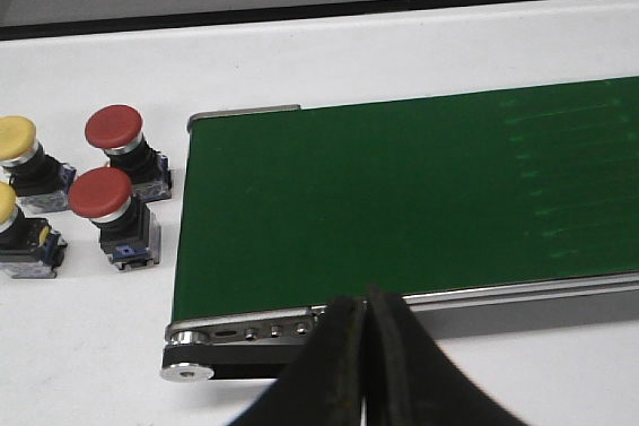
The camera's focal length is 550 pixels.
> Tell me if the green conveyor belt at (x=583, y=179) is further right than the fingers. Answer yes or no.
Yes
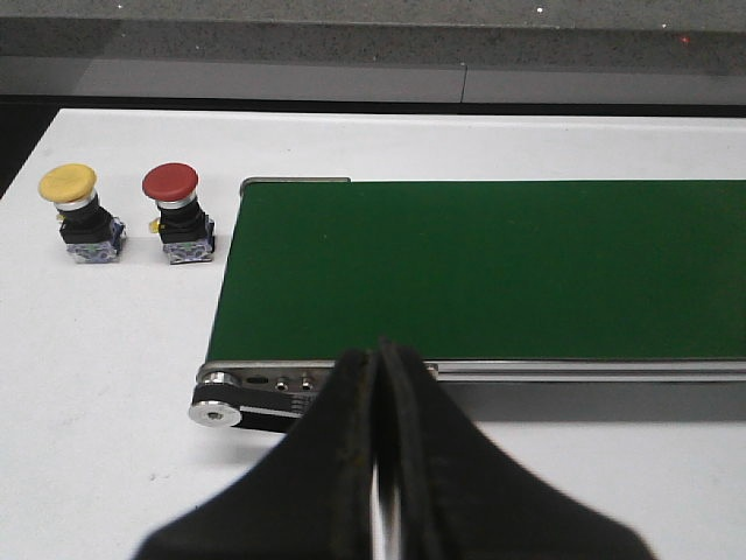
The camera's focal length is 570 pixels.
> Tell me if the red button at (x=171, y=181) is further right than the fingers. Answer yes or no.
No
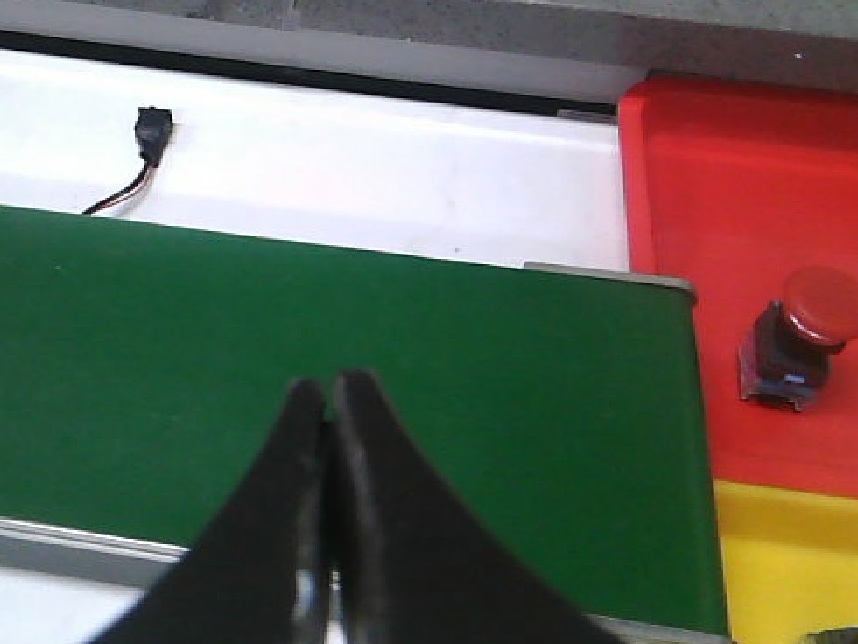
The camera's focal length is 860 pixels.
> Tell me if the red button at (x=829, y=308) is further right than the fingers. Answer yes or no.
Yes
